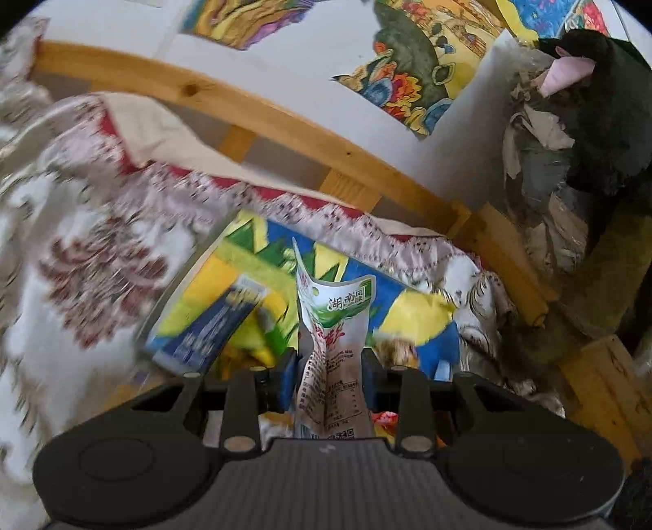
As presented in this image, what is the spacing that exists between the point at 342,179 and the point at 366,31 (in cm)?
29.0

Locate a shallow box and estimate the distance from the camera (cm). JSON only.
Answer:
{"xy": [245, 269], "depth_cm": 36.5}

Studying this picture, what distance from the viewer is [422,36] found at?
0.41 meters

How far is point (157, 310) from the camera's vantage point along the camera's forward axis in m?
0.25

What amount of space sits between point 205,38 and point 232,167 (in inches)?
9.68

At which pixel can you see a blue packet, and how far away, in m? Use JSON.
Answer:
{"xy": [212, 330], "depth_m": 0.260}

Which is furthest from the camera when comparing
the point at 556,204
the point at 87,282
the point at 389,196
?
the point at 389,196

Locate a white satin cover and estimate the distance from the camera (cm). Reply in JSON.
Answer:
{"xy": [73, 253], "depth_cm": 24.7}

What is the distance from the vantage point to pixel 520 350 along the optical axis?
1.127 feet

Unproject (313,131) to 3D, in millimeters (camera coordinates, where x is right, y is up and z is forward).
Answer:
(-25, 245, 443)

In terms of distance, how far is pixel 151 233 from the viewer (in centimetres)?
33.1

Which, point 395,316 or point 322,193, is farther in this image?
point 322,193

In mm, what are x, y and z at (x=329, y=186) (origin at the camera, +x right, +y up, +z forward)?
(1, 172, 516)

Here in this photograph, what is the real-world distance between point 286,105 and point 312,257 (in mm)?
283

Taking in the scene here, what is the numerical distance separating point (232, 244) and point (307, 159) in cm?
20.7

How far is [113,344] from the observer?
0.22 meters

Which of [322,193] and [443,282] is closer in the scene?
[443,282]

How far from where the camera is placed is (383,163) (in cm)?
51.3

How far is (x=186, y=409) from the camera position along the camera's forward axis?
6.9 centimetres

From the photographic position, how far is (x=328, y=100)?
47.2 centimetres
